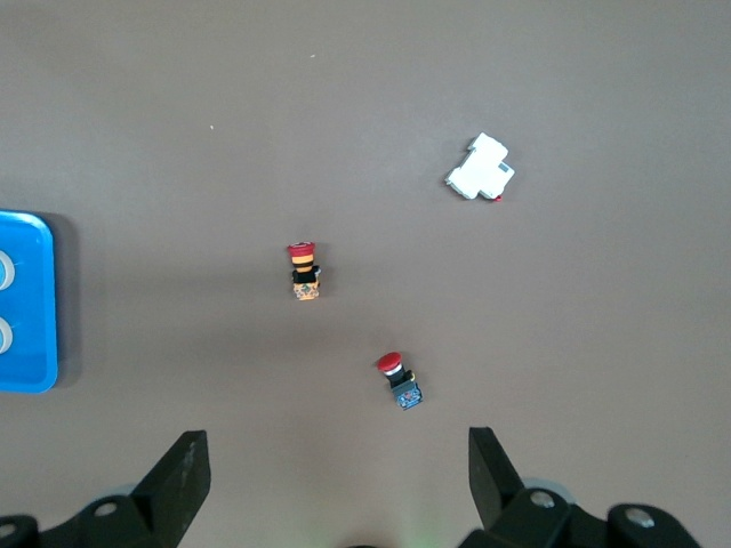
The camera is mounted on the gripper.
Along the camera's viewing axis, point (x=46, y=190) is 62.3cm out.
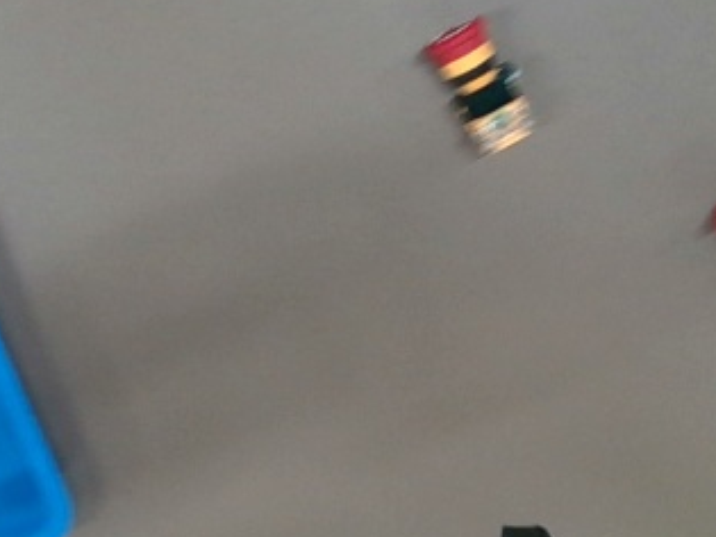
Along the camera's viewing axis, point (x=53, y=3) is 54.1cm out.
